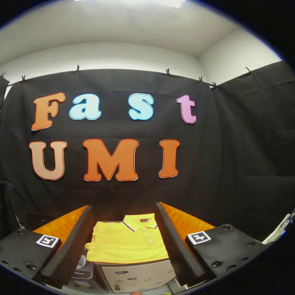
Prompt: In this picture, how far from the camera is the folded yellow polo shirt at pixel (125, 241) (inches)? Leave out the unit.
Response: 15.6

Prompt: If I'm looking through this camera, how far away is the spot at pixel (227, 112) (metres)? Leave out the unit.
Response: 1.321

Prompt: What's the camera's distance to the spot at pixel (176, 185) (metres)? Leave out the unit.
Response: 1.119

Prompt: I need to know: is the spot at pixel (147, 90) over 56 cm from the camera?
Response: yes

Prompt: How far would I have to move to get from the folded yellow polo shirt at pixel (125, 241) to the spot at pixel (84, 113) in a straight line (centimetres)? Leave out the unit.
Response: 100.2

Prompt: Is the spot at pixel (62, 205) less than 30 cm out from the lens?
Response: no

